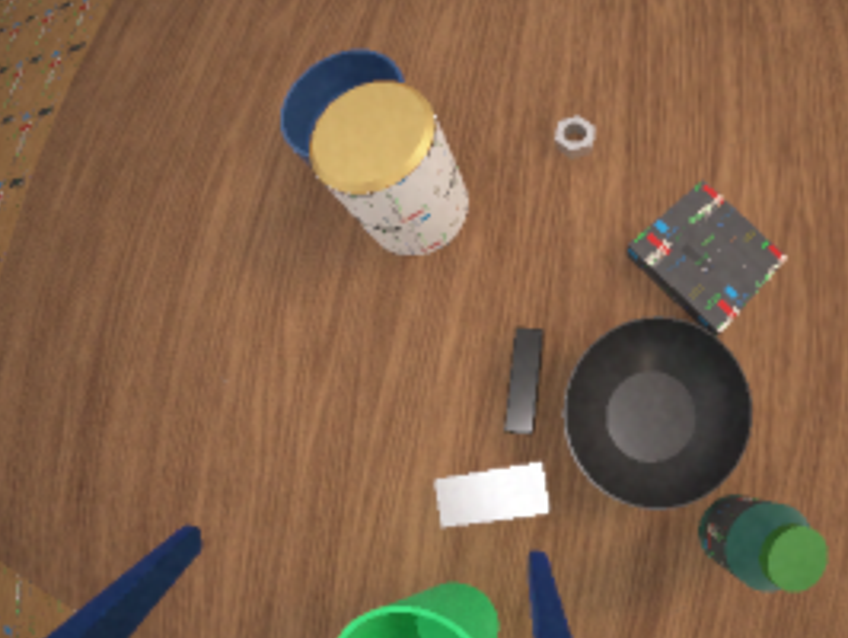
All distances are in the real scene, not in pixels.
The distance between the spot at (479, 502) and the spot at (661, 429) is 4.8 inches.
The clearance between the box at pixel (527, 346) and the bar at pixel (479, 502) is 0.7 inches.
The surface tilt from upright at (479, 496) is 90°.
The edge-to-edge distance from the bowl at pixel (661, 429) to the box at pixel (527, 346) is 0.9 inches.
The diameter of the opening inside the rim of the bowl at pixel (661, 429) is 4.2 inches.
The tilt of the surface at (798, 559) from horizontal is 0°.
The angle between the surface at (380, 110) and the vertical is 90°.
